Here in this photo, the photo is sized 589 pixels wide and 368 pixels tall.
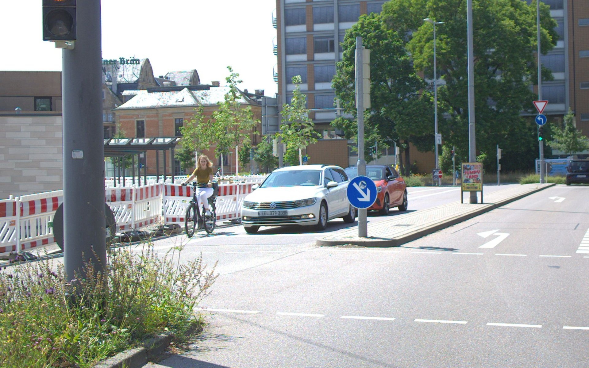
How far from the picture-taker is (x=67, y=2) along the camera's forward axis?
8.29m

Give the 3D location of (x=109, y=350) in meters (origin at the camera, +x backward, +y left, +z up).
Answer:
(-7.48, 1.30, -1.20)

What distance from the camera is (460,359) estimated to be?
8.22 meters

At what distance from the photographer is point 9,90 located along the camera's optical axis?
62.8 metres

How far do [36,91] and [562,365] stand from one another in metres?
58.3

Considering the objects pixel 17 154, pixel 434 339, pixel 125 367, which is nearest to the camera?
pixel 125 367

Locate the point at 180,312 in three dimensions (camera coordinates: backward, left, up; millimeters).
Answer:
(-8735, 929, -1097)

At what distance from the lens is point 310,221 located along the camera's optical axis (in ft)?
74.3

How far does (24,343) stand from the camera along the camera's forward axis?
6030 mm

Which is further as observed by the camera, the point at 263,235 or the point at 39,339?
the point at 263,235

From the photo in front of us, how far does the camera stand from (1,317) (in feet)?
24.1

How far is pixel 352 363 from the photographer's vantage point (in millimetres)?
8088

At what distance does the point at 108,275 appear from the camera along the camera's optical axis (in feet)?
27.8

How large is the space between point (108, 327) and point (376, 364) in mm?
2072

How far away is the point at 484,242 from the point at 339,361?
38.9 ft

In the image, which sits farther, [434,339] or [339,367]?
[434,339]

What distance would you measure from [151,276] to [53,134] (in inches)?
735

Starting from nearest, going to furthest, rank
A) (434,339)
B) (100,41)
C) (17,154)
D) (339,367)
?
(339,367) < (100,41) < (434,339) < (17,154)

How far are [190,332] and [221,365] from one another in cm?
76

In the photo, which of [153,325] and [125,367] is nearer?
[125,367]

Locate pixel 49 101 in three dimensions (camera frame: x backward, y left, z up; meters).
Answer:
(-63.80, 14.72, 4.75)

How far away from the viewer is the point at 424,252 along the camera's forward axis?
17629 mm

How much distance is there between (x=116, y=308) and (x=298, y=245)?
1177 centimetres
